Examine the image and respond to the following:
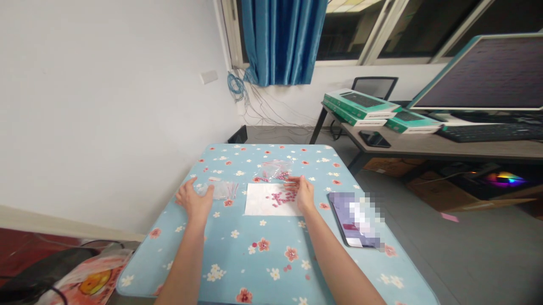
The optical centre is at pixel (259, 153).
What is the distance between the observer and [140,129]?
65.0cm

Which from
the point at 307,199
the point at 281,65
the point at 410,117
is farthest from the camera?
the point at 281,65

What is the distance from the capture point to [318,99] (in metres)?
1.857

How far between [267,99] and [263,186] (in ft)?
6.179

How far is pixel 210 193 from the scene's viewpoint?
0.347 metres

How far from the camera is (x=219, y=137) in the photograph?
1.374 metres

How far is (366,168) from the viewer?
4.574 ft

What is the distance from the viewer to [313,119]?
6.851 ft

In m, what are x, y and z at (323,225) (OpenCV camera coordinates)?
(0.142, 0.214, 0.302)

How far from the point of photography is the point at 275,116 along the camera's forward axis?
2.138 meters

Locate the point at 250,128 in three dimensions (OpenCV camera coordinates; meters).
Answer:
(-0.143, -0.532, 2.182)

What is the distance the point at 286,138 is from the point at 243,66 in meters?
1.290

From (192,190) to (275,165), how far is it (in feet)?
0.980

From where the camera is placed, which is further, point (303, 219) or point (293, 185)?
point (293, 185)

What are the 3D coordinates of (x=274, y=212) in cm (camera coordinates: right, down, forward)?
(4.3, 21.9, 37.5)

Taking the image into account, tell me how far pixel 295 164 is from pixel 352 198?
0.230m

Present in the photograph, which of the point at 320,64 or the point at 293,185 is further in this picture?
the point at 320,64

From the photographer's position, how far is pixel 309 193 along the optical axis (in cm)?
36.3

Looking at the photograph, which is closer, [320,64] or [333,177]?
[333,177]

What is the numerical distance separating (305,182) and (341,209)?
0.439 ft

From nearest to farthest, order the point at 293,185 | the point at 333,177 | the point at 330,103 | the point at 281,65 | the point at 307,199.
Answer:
the point at 307,199, the point at 293,185, the point at 333,177, the point at 330,103, the point at 281,65

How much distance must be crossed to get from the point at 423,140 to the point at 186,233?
919mm

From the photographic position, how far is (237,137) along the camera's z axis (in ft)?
4.667
